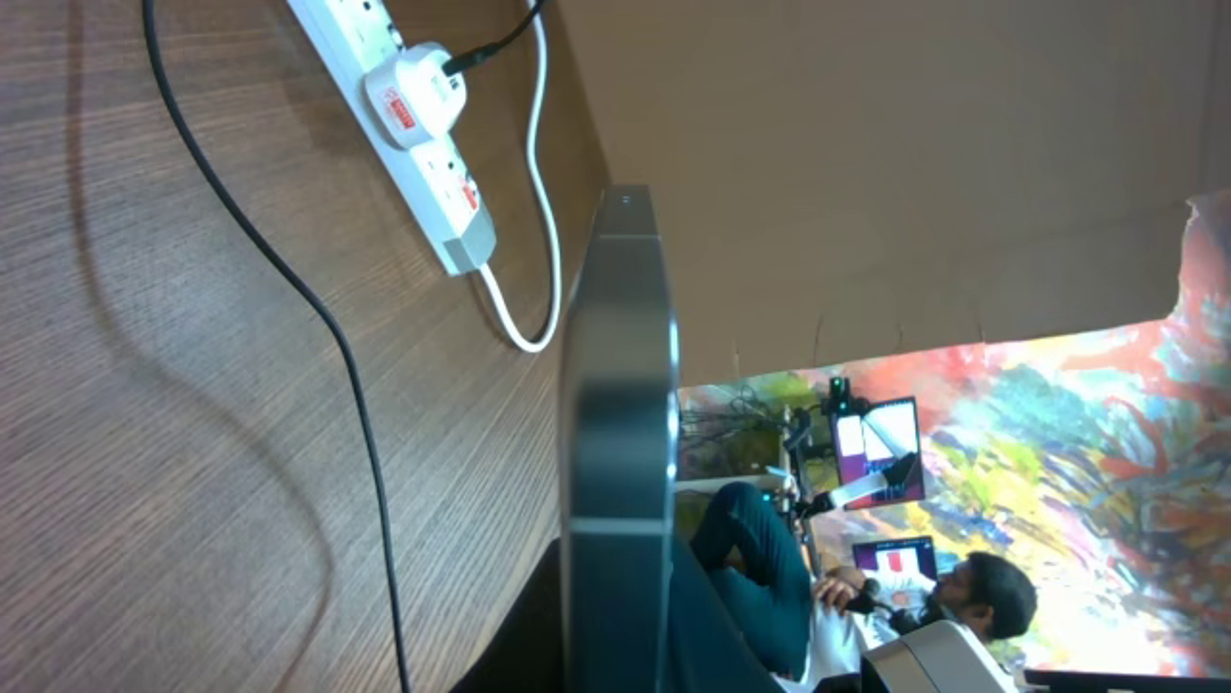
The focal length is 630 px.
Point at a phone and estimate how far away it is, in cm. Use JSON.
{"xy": [620, 424], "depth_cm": 5.6}
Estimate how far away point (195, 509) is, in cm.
26.4
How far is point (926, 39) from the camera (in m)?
0.704
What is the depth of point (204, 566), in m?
0.265
